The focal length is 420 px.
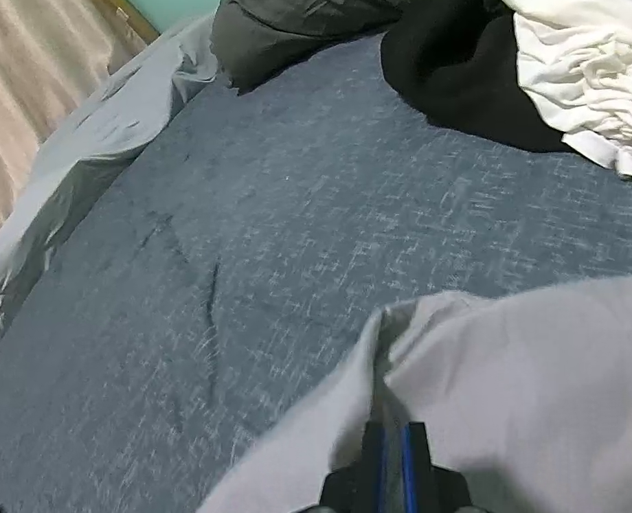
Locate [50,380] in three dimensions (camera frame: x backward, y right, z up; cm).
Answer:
(-46.8, -36.5, -14.3)

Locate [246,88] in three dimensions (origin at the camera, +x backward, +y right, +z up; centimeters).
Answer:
(-75.0, -13.9, 31.7)

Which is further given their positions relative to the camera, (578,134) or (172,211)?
(172,211)

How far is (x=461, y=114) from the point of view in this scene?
32.5cm

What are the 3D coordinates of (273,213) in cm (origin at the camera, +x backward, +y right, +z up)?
(-39.5, -4.1, 4.0)

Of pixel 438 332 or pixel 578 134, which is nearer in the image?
pixel 438 332

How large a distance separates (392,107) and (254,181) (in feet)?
0.551

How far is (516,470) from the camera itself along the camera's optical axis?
0.414 feet

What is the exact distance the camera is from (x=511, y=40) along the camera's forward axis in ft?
0.997

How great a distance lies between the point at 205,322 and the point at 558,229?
0.273 meters

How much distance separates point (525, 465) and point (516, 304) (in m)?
0.070

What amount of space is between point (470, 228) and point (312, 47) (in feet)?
1.781

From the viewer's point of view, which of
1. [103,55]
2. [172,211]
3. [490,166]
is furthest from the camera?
[103,55]

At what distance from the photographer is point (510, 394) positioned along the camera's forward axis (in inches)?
5.73

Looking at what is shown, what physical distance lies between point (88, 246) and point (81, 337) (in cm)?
26.4

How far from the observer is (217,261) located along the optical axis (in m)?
0.394

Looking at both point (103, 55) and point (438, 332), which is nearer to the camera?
point (438, 332)

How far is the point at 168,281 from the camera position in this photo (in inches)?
16.68

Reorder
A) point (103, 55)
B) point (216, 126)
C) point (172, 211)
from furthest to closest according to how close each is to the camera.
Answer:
point (103, 55)
point (216, 126)
point (172, 211)

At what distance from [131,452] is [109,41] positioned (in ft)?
5.476

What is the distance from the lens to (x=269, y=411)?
245 mm

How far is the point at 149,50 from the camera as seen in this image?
4.001ft

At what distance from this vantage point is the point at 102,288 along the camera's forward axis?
0.526 metres
